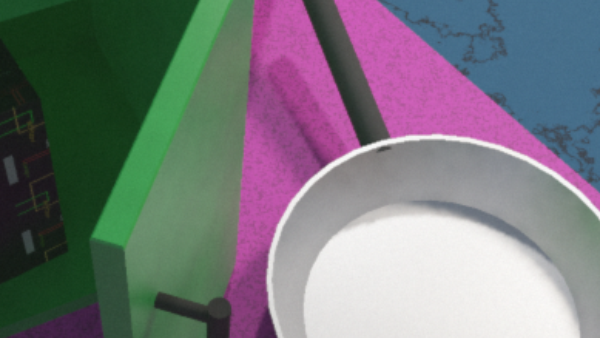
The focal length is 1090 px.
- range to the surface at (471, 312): 73.3 cm
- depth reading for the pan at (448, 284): 74.4 cm
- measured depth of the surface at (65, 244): 71.2 cm
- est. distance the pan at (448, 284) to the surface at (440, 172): 8.2 cm
